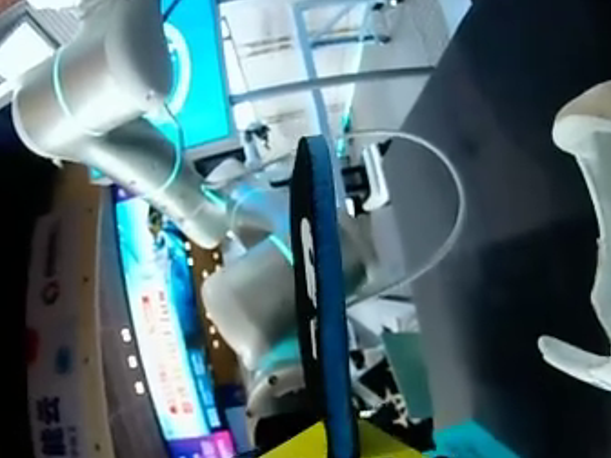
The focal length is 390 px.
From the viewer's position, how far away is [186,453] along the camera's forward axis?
585.3 centimetres

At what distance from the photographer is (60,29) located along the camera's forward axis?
233.0 centimetres

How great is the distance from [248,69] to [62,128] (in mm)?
3774

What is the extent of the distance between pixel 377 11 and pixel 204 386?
19.672 feet

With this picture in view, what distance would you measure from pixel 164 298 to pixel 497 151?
6414 millimetres

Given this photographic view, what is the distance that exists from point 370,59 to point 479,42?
3.220 metres

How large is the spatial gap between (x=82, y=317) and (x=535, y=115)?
18.736 ft

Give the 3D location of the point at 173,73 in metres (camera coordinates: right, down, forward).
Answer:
(-0.149, -0.176, 0.390)

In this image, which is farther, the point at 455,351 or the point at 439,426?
the point at 439,426

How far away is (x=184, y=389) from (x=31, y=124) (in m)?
6.615

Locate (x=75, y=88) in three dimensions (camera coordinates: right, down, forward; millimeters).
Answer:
(-236, -149, 324)

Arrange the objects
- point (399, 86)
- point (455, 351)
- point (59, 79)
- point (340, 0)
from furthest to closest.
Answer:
point (399, 86), point (340, 0), point (455, 351), point (59, 79)

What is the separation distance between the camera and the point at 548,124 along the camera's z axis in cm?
32.3

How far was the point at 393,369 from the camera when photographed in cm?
125.1

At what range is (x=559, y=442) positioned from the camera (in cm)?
35.3

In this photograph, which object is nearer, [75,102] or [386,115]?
[75,102]

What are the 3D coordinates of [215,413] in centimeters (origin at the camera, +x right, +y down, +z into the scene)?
(-163.5, 314.0, 601.4)

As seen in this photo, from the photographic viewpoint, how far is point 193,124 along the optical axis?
58.65 inches

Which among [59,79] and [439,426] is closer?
[59,79]

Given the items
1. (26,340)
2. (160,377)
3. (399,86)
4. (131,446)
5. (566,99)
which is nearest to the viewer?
(566,99)

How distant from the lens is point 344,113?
404.7 cm

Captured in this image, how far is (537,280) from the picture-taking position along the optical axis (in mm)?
394

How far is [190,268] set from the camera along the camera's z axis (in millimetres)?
6268
